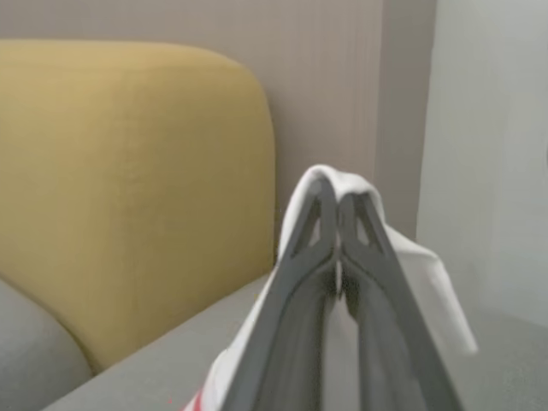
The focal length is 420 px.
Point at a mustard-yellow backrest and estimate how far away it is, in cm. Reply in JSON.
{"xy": [75, 155], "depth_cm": 52.5}
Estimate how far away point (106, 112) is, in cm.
52.1
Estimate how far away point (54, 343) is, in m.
0.53
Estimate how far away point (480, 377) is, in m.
0.44
